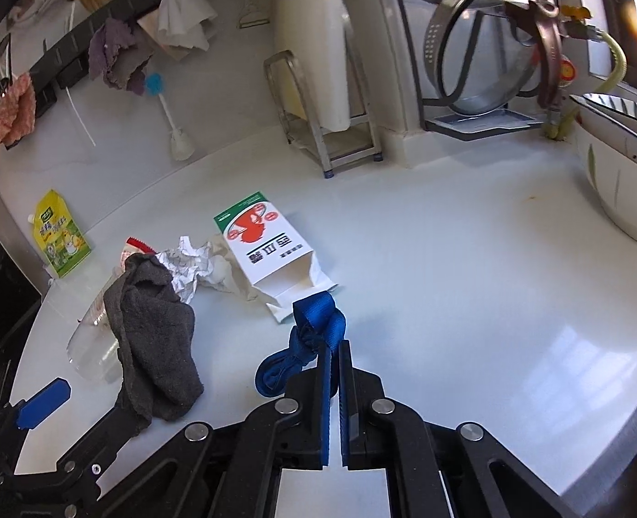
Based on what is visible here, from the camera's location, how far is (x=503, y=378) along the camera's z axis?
0.122 metres

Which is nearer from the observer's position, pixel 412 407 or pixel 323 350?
pixel 323 350

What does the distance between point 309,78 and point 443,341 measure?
10.86 inches

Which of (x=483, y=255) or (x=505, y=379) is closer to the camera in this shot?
(x=505, y=379)

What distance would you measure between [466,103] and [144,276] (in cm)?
35.7

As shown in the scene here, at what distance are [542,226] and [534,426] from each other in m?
0.178

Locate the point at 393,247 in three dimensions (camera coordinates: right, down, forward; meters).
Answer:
(0.060, -0.009, 0.223)

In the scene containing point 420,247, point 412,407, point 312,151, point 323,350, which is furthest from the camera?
point 312,151

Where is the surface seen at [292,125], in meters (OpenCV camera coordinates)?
(-0.051, -0.253, 0.491)

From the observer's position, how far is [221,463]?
0.057 metres

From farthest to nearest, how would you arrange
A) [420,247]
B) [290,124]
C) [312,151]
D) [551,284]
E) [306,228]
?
[290,124]
[312,151]
[306,228]
[420,247]
[551,284]

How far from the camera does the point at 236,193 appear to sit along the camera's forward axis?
39.7 cm

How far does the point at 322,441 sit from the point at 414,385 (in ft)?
0.310

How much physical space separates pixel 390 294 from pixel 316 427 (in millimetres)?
135

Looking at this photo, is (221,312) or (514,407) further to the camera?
(221,312)

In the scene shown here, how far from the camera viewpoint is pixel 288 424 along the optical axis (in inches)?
2.65

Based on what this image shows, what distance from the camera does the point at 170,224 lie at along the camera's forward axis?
15.72 inches

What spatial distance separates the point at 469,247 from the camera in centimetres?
20.1

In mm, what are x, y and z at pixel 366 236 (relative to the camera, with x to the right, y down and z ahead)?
(41, -20, 243)

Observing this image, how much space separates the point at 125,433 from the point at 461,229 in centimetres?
27.8

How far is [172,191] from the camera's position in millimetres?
496

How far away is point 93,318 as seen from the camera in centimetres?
22.6

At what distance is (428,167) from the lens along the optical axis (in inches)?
12.19
